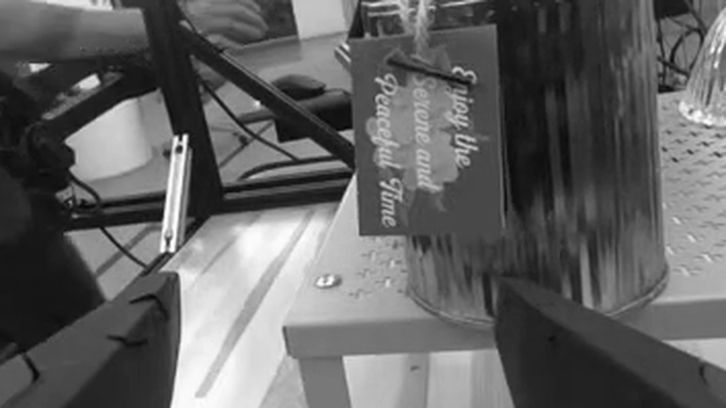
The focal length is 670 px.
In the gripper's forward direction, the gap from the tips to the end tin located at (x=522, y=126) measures six centimetres.
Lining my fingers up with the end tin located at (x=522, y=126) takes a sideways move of five centimetres right.
